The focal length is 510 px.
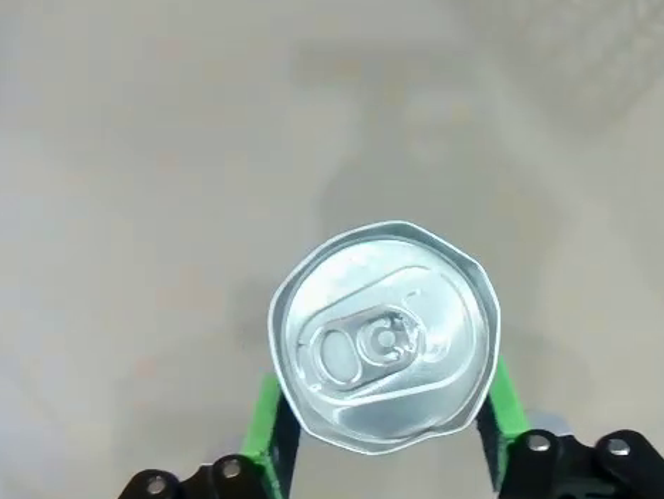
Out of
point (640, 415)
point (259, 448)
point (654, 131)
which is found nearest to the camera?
point (259, 448)

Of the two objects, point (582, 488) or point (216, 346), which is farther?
point (216, 346)

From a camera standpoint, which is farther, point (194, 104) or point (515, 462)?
point (194, 104)

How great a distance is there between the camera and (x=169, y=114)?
0.755 feet

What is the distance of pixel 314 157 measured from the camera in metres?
0.232

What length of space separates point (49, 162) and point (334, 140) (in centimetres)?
14.8

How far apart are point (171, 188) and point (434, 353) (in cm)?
16.7

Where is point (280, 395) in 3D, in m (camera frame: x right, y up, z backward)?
(-0.014, -0.038, -0.129)

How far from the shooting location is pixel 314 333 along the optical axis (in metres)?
0.118

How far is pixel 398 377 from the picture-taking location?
11.3 centimetres

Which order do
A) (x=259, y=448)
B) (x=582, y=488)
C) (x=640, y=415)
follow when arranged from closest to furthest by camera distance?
(x=582, y=488), (x=259, y=448), (x=640, y=415)

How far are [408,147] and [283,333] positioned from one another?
136 mm

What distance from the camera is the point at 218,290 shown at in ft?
0.804

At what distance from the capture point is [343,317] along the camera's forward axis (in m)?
0.118

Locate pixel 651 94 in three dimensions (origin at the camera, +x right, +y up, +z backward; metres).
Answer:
(0.162, 0.080, -0.218)

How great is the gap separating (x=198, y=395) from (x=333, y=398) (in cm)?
16.4

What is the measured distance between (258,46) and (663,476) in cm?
22.3

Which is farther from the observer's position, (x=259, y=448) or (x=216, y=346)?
(x=216, y=346)

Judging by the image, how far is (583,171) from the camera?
0.747ft

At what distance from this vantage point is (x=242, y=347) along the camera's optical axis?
250 mm

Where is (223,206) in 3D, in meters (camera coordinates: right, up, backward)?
(-0.051, 0.020, -0.237)

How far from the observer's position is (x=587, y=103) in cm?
22.1

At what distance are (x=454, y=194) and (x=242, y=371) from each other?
0.446 ft
